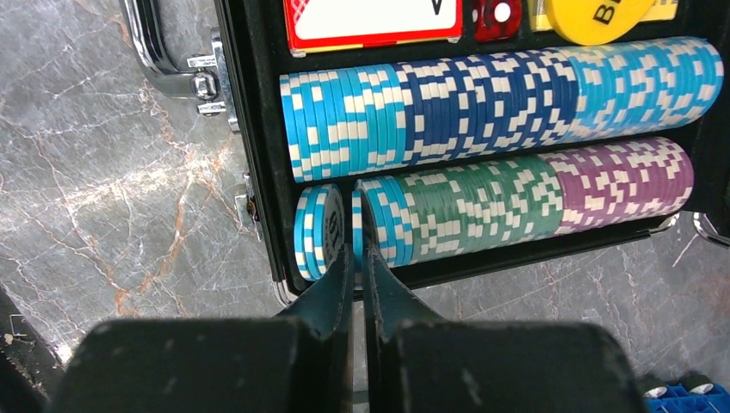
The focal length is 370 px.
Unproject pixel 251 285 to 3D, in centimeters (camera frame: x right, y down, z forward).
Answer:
(-5.7, 4.0, 19.0)

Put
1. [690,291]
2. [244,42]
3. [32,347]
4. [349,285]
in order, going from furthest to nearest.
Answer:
[690,291] → [32,347] → [244,42] → [349,285]

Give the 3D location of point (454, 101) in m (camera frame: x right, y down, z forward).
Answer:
(0.032, -0.037, 0.130)

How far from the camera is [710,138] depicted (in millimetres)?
167

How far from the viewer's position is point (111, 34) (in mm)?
140

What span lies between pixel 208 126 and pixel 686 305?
34.3cm

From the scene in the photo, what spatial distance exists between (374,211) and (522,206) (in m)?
0.061

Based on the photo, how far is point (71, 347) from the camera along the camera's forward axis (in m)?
0.181

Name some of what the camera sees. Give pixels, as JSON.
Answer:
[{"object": "light blue chip", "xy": [356, 219]}]

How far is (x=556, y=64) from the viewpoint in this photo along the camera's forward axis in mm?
139

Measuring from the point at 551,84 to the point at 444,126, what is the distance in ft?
0.145

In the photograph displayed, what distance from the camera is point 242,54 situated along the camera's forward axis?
0.120 meters

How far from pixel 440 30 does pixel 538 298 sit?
0.588 feet

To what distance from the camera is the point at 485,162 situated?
0.162 meters

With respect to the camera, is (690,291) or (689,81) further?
(690,291)

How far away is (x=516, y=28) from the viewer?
0.478ft

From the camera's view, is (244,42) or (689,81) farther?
(689,81)

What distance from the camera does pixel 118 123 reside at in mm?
151
